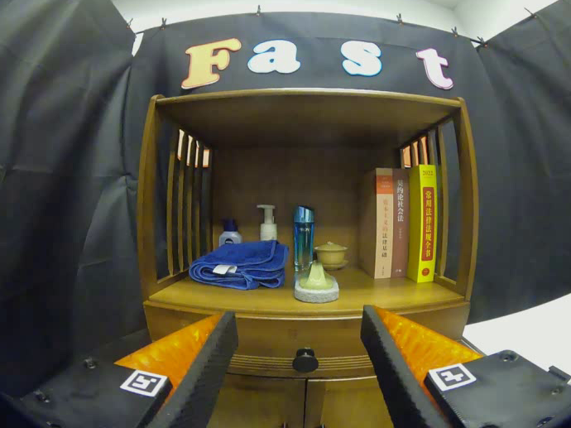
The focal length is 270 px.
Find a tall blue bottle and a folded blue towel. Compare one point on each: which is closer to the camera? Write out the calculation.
Tall blue bottle: at (304, 237), depth ≈ 70.3 cm
Folded blue towel: at (239, 265), depth ≈ 52.0 cm
Depths: 52.0 < 70.3
Closer: folded blue towel
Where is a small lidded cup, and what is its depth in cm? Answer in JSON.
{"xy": [331, 254], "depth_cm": 66.6}
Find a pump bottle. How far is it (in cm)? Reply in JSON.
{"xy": [267, 222], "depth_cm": 73.3}
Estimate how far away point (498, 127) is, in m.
0.988
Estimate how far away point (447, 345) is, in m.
0.087
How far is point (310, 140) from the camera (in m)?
0.691
